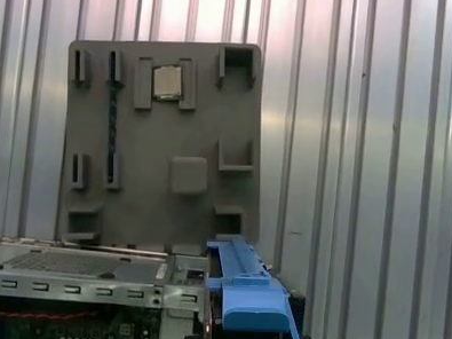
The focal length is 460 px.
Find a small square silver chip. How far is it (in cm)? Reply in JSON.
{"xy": [168, 83], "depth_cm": 47.8}
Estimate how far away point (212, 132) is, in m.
0.49
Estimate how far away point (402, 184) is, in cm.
50.5
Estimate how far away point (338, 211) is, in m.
0.50
